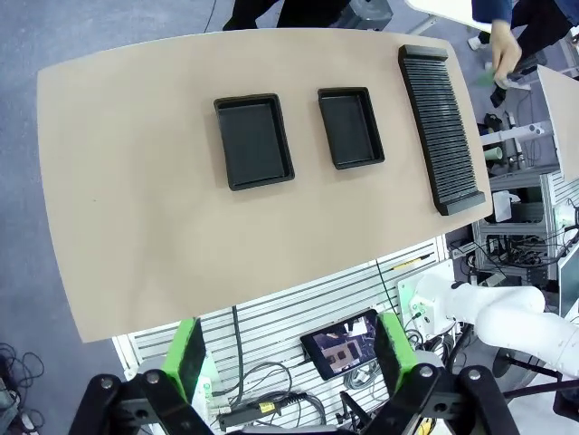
Question: does pixel (207, 309) sit further than 300 millimetres away from the lens
True or false?
Answer: true

Question: Checking: how far is pixel (290, 200) from my camera right now? Give it in mm. Just the number.
Answer: 699

Question: Could you estimate how far pixel (231, 132) is from the camera? Give it in mm. Just the number.
Answer: 653

Question: what is distance of pixel (287, 65) to the camera
Give it in mm. Just the number.
Answer: 695

Question: From where the camera stands, is pixel (398, 59) or pixel (202, 286) closer?
Answer: pixel (202, 286)

Question: Camera distance of pixel (156, 35)? Give it in mm. Just the number.
Answer: 1366

Question: Compute the norm of the vector from pixel (231, 132) to pixel (290, 200). Give it in mm. Just the number.
Answer: 192

